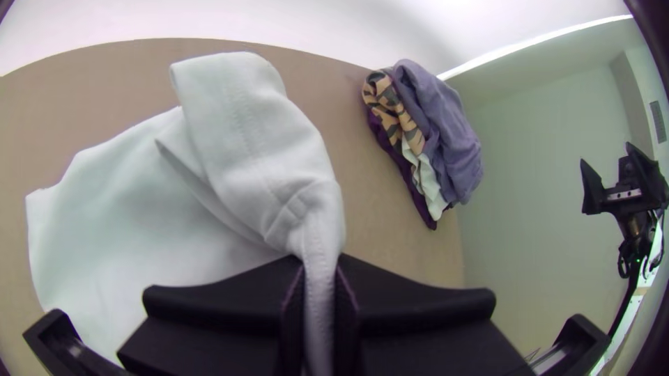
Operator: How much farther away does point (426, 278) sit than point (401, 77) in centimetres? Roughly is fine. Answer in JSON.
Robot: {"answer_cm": 12}
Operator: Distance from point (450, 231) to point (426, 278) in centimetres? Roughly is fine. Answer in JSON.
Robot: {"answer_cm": 17}
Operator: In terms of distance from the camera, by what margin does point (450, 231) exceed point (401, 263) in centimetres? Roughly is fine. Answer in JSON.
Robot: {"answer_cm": 15}
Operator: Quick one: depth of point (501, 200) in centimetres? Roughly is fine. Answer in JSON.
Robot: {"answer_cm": 84}
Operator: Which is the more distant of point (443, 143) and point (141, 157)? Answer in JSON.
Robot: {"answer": "point (443, 143)"}
